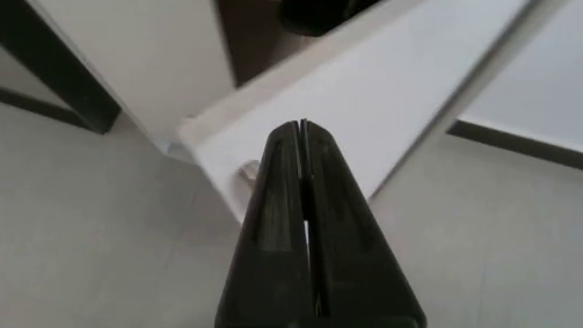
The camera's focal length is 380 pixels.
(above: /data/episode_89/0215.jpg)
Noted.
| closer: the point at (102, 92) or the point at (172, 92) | The point at (172, 92) |
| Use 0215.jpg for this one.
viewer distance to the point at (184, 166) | 96.6 centimetres |
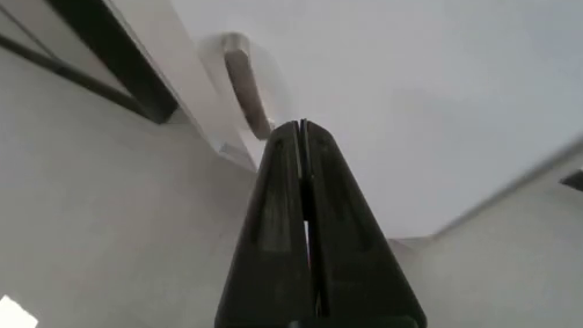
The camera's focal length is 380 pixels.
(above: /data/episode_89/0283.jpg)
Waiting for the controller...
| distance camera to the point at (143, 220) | 92.2 centimetres |
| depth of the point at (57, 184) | 98.8 centimetres |
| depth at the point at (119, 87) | 88.1 centimetres |
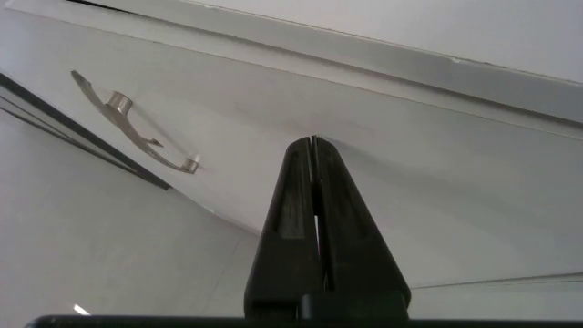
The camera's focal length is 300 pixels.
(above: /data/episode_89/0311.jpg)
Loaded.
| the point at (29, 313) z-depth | 89.4 centimetres |
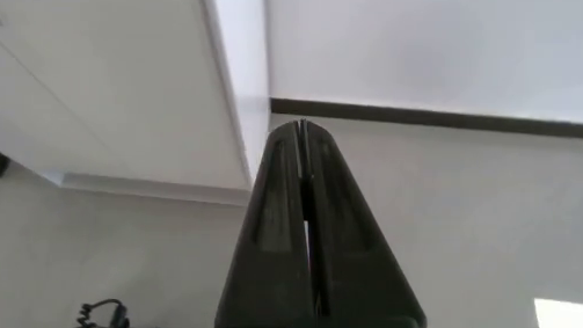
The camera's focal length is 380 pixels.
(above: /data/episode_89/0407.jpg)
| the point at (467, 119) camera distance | 100.1 centimetres |
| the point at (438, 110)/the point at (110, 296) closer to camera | The point at (110, 296) |
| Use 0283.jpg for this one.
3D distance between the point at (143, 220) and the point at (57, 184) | 28.5 centimetres |
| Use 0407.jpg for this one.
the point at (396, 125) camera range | 99.6 centimetres |
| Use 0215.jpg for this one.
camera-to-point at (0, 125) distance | 102.0 centimetres |
